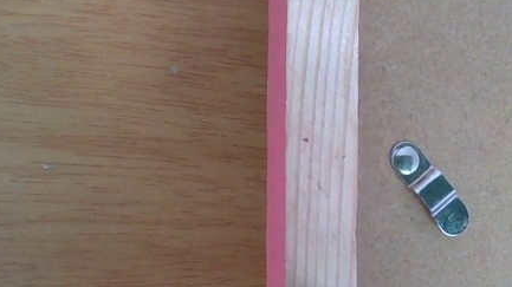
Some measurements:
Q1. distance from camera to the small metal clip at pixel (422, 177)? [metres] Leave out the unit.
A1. 0.12

